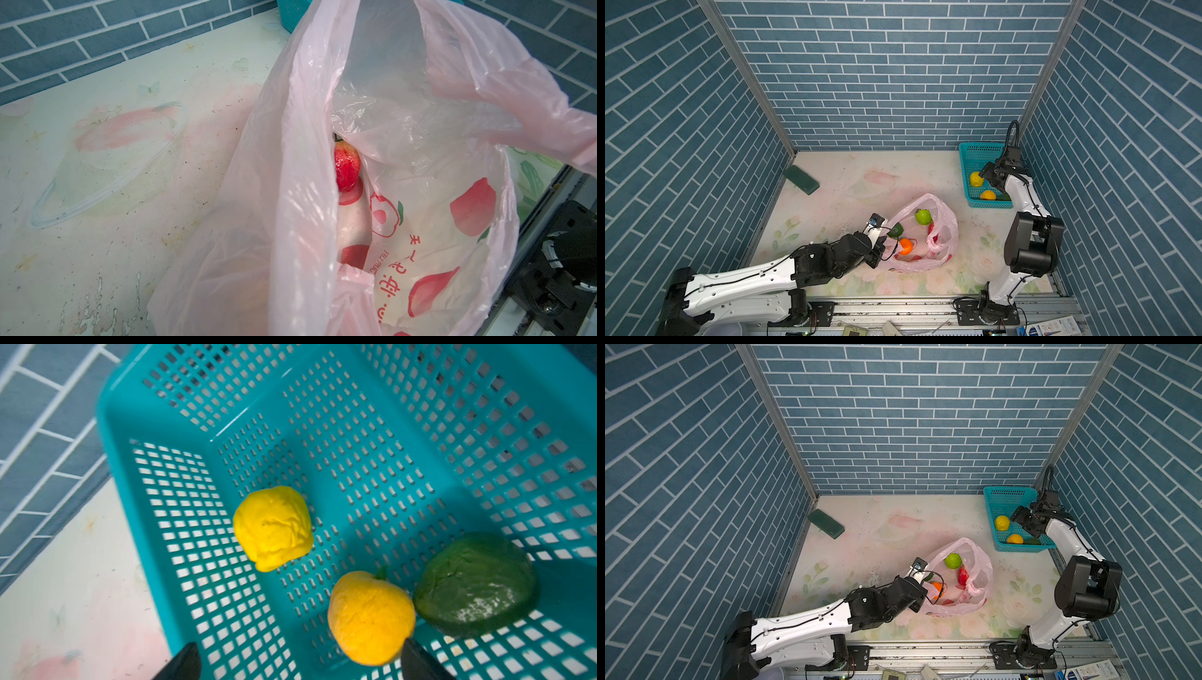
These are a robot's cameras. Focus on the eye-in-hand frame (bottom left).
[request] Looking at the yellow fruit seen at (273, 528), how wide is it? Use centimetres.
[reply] 6.4 centimetres
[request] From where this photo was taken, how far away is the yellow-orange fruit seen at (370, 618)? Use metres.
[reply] 0.144 metres
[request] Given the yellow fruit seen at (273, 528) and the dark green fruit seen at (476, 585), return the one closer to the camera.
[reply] the dark green fruit
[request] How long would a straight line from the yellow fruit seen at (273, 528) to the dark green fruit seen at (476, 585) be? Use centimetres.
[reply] 14.0 centimetres
